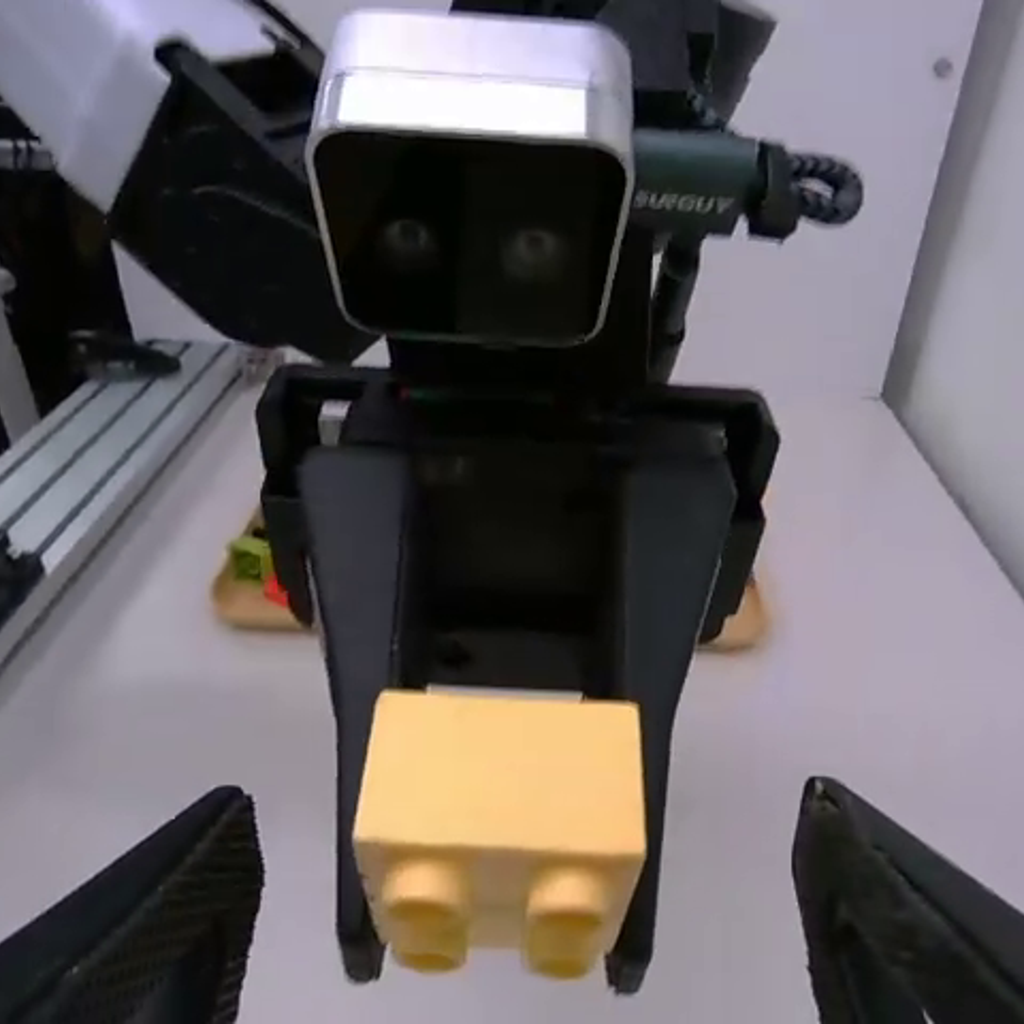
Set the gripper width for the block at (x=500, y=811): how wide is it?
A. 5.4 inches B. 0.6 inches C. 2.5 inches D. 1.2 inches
D.
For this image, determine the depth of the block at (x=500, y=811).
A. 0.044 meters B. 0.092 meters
B.
